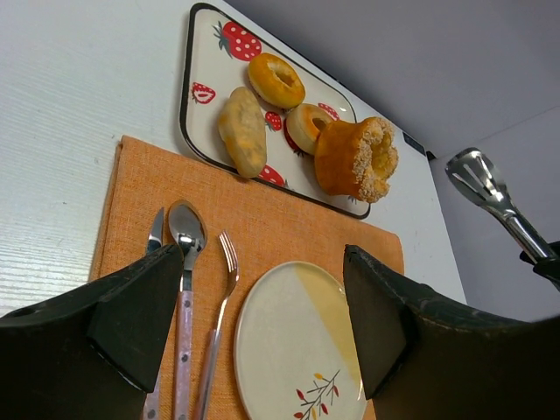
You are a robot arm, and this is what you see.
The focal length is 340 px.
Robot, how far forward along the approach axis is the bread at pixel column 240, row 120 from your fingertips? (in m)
0.261 meters
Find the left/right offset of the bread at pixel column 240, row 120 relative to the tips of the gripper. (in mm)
Left by 36 millimeters
